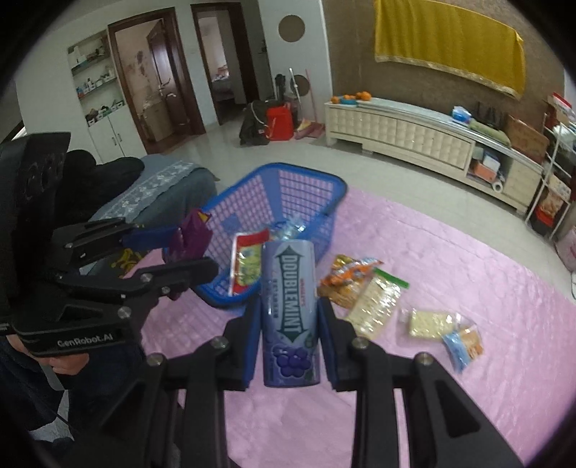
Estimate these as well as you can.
Taking x as the pixel column, increasing rightward, which object would argmax over x return: the blue pack or the purple packet at pixel (193, 234)? The blue pack
Suppose the photo is turned upside down. Does the purple packet at pixel (193, 234) end up nearer the top than the blue pack? No
Would an on-camera flash light the blue pack less strongly than the purple packet at pixel (193, 234)? Yes
Would a coin placed midway between the blue pack and the purple packet at pixel (193, 234) be on the right of the purple packet at pixel (193, 234) in the photo? Yes
